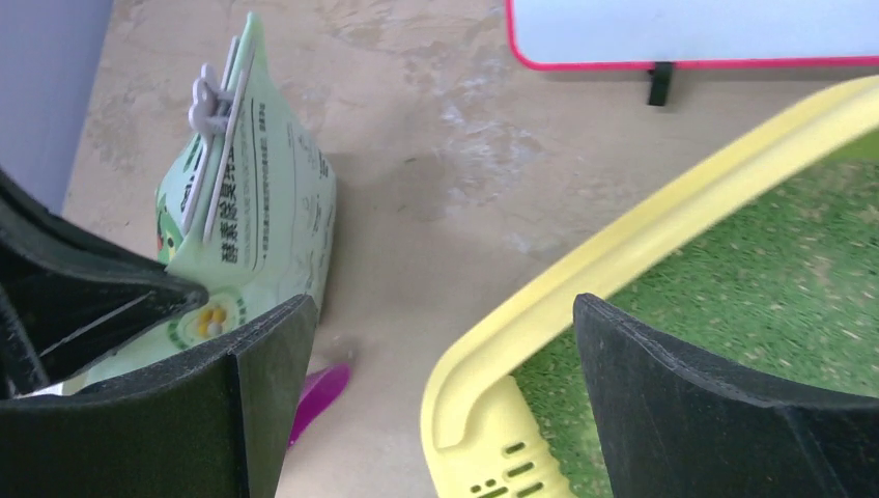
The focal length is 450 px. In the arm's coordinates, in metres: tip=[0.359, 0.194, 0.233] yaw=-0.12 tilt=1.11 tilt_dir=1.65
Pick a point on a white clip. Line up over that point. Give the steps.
White clip: at (211, 98)
Spot straight below the gripper: (520, 316)
Gap right in the image ≈ -0.142 m
Gap up in the image ≈ 0.114 m
Image right, in the arm's axes = (cos(yaw), sin(yaw)) = (cos(-0.12), sin(-0.12)) = (0.993, -0.120)
Image up, in the arm's axes = (-sin(yaw), cos(yaw)) = (0.120, 0.993)
Move = gap right · image right + gap up · image up = -0.142 · (0.993, -0.120) + 0.114 · (0.120, 0.993) = (-0.127, 0.130) m
Goal = tip + move = (0.359, 0.194) + (-0.127, 0.130) = (0.232, 0.324) m
Distance to move = √((-0.127)² + 0.130²) = 0.182 m
Lined up before moving (within 0.02 m)? 0.182 ≥ 0.02, so no
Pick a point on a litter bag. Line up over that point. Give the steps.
Litter bag: at (246, 196)
Spot straight below the gripper: (520, 316)
Gap right in the image ≈ -0.151 m
Gap up in the image ≈ 0.070 m
Image right, in the arm's axes = (cos(yaw), sin(yaw)) = (cos(-0.12), sin(-0.12)) = (0.993, -0.120)
Image up, in the arm's axes = (-sin(yaw), cos(yaw)) = (0.120, 0.993)
Move = gap right · image right + gap up · image up = -0.151 · (0.993, -0.120) + 0.070 · (0.120, 0.993) = (-0.142, 0.088) m
Goal = tip + move = (0.359, 0.194) + (-0.142, 0.088) = (0.217, 0.282) m
Distance to move = √((-0.142)² + 0.088²) = 0.167 m
Lined up before moving (within 0.02 m)? 0.167 ≥ 0.02, so no
